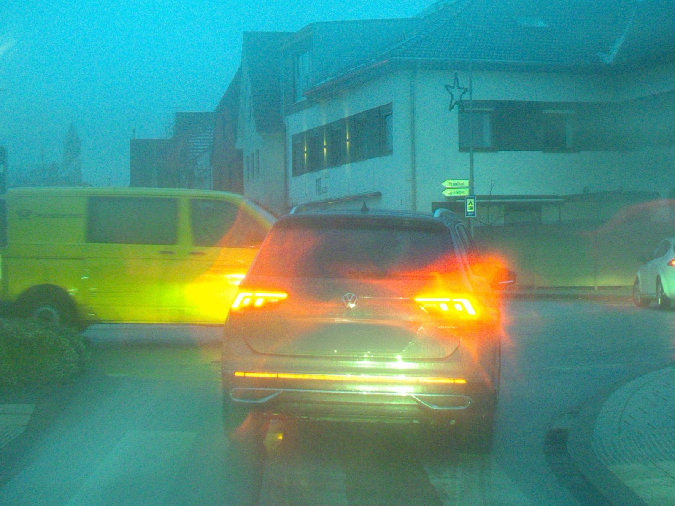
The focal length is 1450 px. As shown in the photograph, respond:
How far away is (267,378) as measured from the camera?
8940 millimetres

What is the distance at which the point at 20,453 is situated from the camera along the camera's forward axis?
9554mm

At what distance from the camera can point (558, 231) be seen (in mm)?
43243

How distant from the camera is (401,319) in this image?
892 cm

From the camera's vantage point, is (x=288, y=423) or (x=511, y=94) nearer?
(x=288, y=423)

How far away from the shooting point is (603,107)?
163ft

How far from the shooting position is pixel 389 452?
8.87 meters

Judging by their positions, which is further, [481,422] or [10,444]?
[10,444]

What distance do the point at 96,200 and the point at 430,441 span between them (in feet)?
32.1

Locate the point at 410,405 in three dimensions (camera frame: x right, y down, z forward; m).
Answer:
(0.45, 0.92, 8.80)

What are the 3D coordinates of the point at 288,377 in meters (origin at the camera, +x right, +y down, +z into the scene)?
(-0.30, 0.76, 8.92)

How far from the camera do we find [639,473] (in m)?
8.99

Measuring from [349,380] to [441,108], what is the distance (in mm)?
39547

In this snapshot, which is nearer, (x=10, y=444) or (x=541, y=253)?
(x=10, y=444)

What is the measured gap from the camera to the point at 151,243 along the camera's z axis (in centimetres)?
1759

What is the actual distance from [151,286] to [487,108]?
32121 mm

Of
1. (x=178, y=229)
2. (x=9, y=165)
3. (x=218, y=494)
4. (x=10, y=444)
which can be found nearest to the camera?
(x=218, y=494)

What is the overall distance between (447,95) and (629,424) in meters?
37.4

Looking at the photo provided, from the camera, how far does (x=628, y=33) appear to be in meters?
52.1

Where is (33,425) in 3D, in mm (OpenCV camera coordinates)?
(-2213, 1251, 10558)

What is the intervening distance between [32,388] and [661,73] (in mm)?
38521

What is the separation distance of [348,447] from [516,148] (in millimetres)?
40488

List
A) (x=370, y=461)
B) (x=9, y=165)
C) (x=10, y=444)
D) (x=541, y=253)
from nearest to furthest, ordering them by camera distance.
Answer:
(x=370, y=461) → (x=10, y=444) → (x=9, y=165) → (x=541, y=253)
